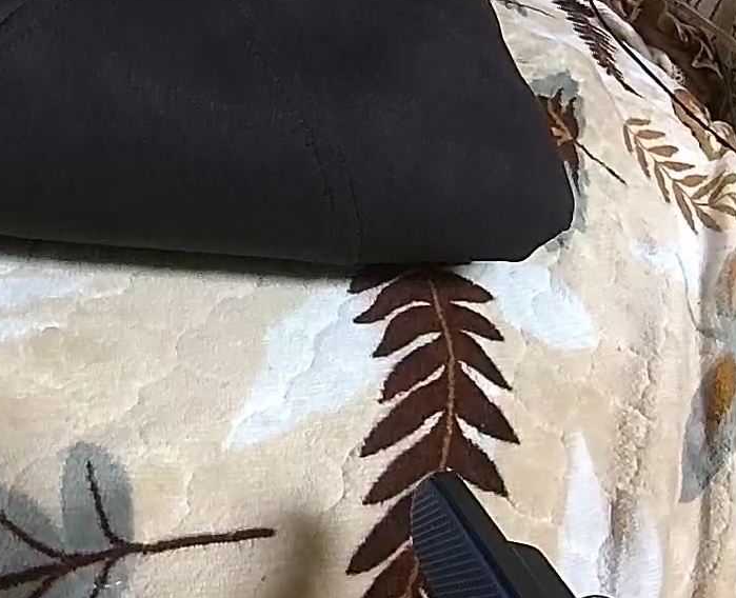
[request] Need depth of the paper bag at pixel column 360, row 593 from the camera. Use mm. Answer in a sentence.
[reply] I can't tell, because I don't see any paper bag.
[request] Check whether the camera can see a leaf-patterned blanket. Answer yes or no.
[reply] Yes.
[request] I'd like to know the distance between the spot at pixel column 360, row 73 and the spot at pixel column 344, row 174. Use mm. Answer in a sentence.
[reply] In the real scene, the spot at pixel column 360, row 73 and the spot at pixel column 344, row 174 are separated by 31 mm, point to point.
